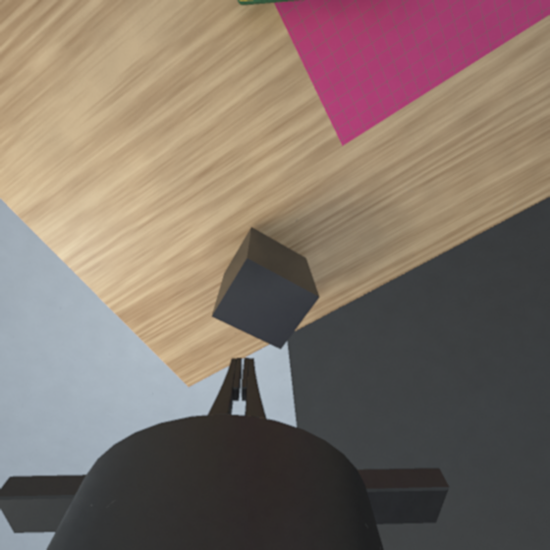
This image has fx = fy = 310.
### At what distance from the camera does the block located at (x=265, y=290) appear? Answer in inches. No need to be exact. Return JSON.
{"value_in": 8}

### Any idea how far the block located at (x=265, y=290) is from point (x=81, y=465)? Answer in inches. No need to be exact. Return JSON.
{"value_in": 76}

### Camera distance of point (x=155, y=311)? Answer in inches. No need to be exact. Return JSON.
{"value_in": 11}

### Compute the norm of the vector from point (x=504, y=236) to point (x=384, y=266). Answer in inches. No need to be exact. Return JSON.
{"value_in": 22}

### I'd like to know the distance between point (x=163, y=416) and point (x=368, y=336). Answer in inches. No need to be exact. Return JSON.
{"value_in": 47}

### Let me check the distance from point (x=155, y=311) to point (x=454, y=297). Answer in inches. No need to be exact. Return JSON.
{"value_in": 22}

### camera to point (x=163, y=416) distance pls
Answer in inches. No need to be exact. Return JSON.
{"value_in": 57}

